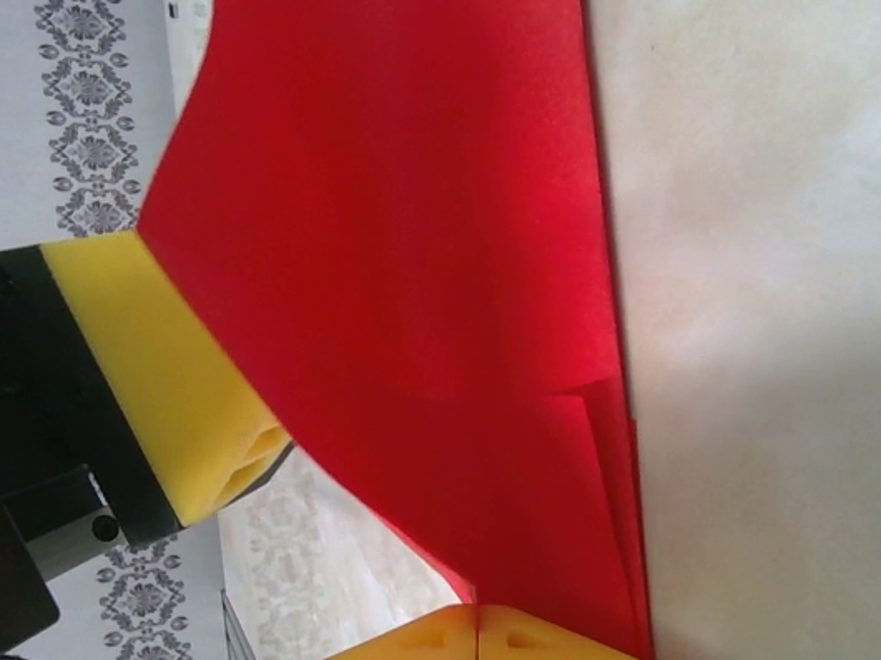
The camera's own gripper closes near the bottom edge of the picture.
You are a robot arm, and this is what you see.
I need the approach-axis distance from the fingertips to the red paper sheet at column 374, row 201. Tell me briefly.
28 mm more.
How should I move, left or right, to get my gripper in line with the red paper sheet? Tell me briefly.
Looks like left.
Please tell me how far I should go up or down in the end effector's frame to center on the red paper sheet. Tell me briefly.
Jog 56 mm up.
